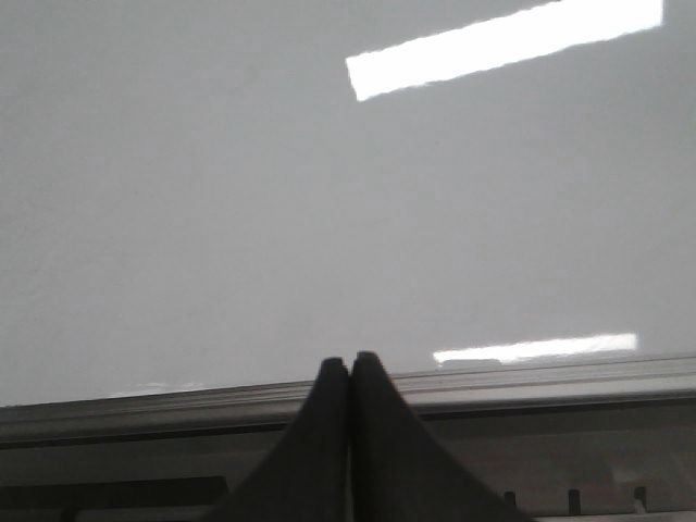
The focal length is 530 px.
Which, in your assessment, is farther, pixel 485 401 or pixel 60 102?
pixel 60 102

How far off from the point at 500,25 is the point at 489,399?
21.0cm

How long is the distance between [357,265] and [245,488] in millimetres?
240

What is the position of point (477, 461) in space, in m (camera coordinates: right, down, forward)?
(0.081, 0.136, 0.345)

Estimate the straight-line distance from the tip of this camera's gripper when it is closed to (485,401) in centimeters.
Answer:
17.9

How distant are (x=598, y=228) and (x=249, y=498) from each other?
26.0 cm

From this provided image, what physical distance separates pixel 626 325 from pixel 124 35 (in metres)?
0.368

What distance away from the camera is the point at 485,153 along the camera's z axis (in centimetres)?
30.1

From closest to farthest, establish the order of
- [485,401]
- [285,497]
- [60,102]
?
[285,497], [485,401], [60,102]

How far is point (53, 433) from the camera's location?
0.331m

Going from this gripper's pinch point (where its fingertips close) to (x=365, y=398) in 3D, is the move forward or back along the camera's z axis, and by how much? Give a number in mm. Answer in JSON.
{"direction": "back", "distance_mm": 25}

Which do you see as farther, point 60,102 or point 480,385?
point 60,102

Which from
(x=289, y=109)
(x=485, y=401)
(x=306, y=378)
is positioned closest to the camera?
(x=485, y=401)

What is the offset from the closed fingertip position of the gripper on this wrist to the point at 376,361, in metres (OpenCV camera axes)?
(0.004, -0.008, -0.006)

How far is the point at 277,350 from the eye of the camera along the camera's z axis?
1.015 ft

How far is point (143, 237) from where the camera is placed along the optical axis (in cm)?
34.4

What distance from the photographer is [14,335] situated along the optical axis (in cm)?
35.4

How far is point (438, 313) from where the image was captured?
0.292 meters

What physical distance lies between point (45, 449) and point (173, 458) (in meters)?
0.081

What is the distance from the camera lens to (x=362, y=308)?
302 mm

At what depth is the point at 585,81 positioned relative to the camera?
0.965ft

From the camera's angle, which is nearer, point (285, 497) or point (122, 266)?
point (285, 497)

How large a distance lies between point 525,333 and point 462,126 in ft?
0.396

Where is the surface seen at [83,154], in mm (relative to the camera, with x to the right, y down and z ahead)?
(-184, -65, 367)

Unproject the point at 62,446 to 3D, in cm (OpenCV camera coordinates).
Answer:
(-18.3, 12.4, 33.8)

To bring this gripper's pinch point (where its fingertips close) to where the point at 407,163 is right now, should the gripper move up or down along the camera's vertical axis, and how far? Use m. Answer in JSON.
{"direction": "up", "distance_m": 0.082}

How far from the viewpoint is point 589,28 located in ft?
0.976
